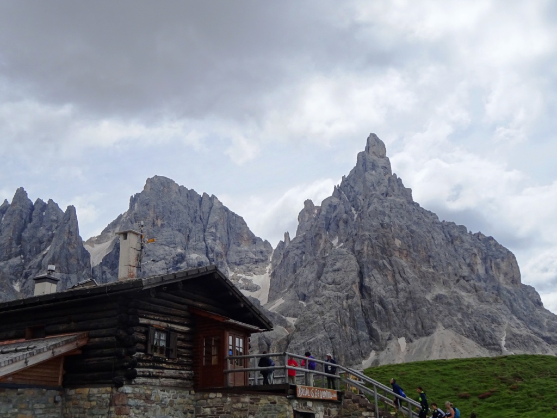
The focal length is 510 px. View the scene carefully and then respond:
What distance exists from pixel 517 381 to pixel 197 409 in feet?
95.3

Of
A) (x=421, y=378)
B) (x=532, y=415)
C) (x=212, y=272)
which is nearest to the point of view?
(x=212, y=272)

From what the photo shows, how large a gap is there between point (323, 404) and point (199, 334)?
559 centimetres

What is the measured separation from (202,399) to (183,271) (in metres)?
4.77

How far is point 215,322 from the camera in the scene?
62.5ft

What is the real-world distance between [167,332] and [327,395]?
6845mm

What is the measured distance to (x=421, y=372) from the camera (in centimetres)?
4303

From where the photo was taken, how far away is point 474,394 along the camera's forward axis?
115ft

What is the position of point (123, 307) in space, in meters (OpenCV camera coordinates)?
(-5.12, 3.25, 16.83)

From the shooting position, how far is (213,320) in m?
19.1

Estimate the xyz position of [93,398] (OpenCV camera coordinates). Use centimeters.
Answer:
(-583, 597, 1606)

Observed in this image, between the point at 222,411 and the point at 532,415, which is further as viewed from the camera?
the point at 532,415

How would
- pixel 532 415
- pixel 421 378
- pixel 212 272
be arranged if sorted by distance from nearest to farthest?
pixel 212 272 < pixel 532 415 < pixel 421 378

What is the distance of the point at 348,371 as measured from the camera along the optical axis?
2150 centimetres

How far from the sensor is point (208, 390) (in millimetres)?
18359

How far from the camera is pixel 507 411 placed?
1164 inches

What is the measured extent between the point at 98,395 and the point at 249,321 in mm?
8112

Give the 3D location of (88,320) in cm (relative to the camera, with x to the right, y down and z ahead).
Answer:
(-645, 379, 1725)

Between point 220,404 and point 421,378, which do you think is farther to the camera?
point 421,378

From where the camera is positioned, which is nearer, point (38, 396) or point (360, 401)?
point (38, 396)

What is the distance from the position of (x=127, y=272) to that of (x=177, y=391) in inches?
240

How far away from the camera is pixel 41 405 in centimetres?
1586

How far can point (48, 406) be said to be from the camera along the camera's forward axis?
1608cm
